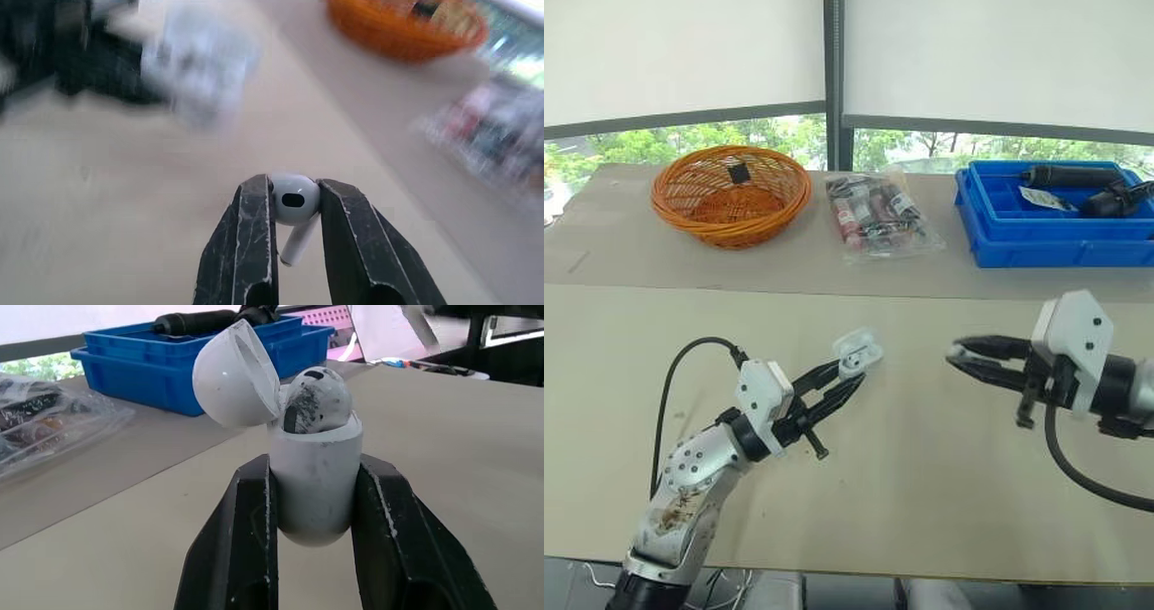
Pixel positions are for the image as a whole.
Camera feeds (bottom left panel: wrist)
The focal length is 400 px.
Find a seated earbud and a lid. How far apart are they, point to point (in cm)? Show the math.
Seated earbud: at (315, 398), depth ≈ 7.8 cm
Lid: at (236, 373), depth ≈ 7.3 cm
Gap in the image plane ≈ 1.5 cm
Depth gap = 7.8 - 7.3 = 0.5 cm
Straight-line distance = sqrt(gap in the image plane^2 + depth gap^2) = sqrt(1.5^2 + 0.5^2) = 1.6 cm
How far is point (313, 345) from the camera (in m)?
0.654
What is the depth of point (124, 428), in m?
0.427
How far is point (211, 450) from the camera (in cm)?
37.5
